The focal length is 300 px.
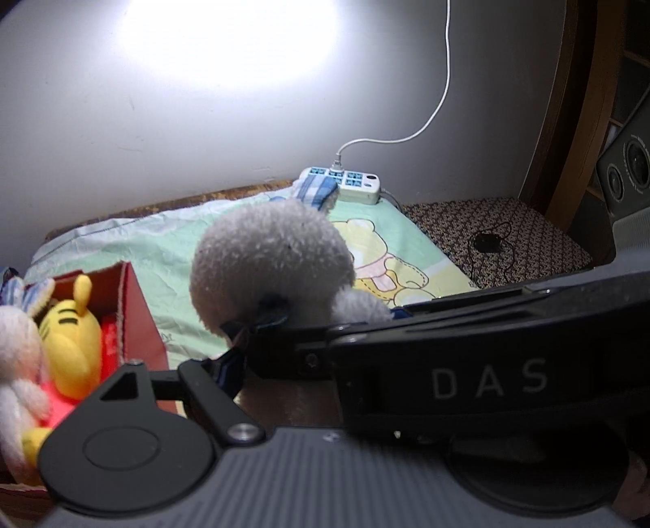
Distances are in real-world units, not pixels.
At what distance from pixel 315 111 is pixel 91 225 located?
0.545 meters

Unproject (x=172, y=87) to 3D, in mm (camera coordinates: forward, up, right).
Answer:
(448, 358, -320)

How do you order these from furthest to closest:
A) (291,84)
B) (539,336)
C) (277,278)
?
(291,84) → (277,278) → (539,336)

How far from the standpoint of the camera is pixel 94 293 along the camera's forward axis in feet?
0.704

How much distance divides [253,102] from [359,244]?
1.237 ft

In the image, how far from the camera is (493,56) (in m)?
0.695

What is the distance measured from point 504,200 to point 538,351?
1.323m

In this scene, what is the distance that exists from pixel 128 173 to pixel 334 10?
1.849 ft

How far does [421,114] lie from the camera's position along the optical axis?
744 millimetres

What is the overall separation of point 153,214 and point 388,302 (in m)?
0.492

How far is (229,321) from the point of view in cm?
12.1

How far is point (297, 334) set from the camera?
0.103 metres

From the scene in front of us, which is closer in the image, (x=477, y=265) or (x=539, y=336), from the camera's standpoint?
(x=539, y=336)

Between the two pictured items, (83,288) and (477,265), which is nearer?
(83,288)

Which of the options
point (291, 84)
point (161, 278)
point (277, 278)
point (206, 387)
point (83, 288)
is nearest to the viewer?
point (206, 387)

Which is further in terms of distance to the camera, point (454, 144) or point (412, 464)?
point (454, 144)

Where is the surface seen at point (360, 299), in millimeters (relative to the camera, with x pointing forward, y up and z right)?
(119, -11, 10)

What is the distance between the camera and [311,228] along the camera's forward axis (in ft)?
0.387

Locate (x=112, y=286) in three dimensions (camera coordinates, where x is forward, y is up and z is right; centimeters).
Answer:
(22.3, -1.4, -20.5)

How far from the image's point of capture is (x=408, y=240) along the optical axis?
53.2 centimetres

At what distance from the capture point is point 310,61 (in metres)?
0.540

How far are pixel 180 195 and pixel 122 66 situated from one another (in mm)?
328

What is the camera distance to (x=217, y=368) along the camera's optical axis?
0.340 feet
